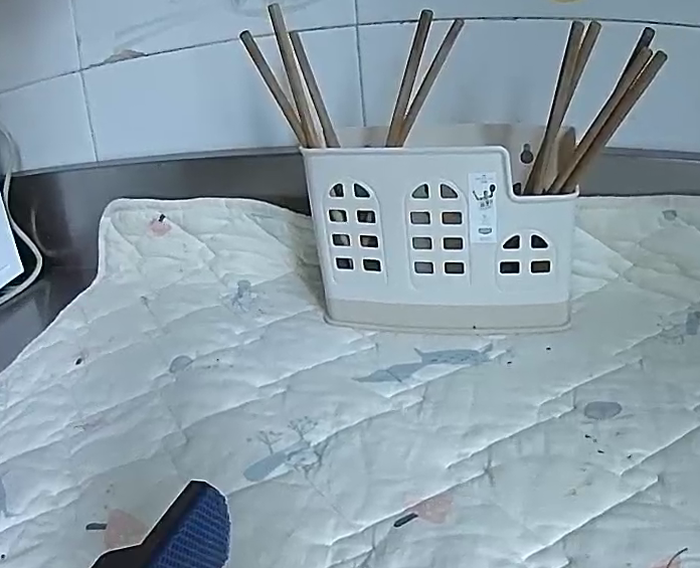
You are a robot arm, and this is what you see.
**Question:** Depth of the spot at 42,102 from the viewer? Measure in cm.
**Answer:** Approx. 65.7 centimeters

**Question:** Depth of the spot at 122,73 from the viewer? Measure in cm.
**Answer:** Approx. 60.4 centimeters

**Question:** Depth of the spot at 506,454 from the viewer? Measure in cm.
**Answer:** Approx. 33.3 centimeters

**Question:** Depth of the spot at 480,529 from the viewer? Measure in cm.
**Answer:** Approx. 28.9 centimeters

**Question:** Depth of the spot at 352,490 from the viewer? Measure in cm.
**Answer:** Approx. 32.8 centimeters

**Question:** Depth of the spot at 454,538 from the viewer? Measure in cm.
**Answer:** Approx. 28.6 centimeters

